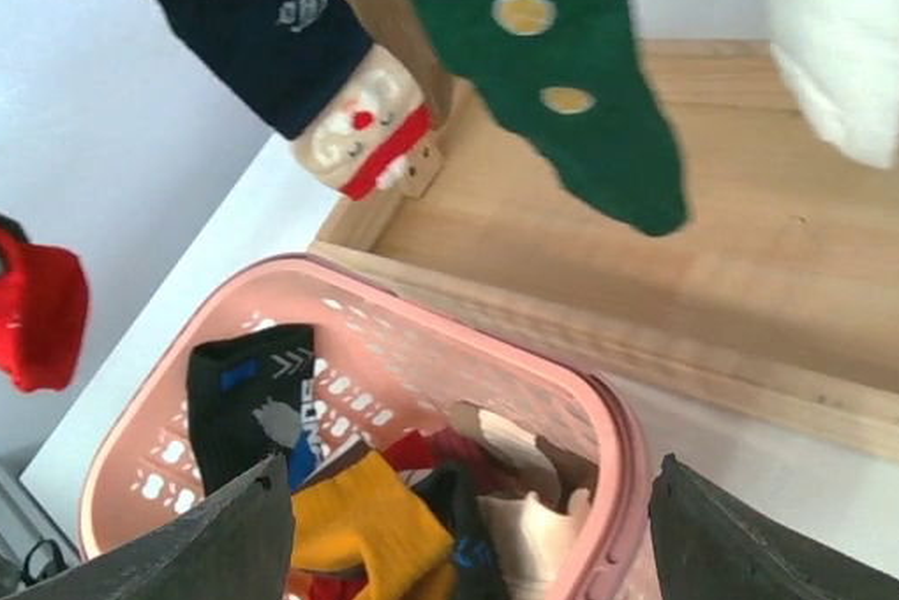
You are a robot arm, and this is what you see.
<question>Should someone behind the camera, looking the same way, grab the black sock at 247,383 with their left or right hand to avoid reaching across their body?</question>
<answer>left</answer>
<question>Suppose a check flags an error unless the black sock at 247,383 sits left of the gripper from the camera's view. Would the check pass?</question>
<answer>yes</answer>
